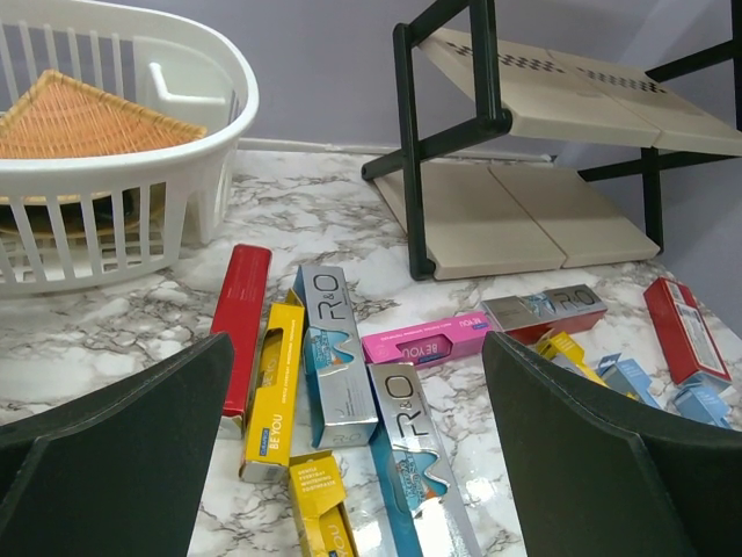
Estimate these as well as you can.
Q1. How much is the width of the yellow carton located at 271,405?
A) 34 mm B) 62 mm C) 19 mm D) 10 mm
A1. A

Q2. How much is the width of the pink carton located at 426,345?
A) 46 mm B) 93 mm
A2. A

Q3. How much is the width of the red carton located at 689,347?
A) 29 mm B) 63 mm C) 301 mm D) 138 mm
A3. B

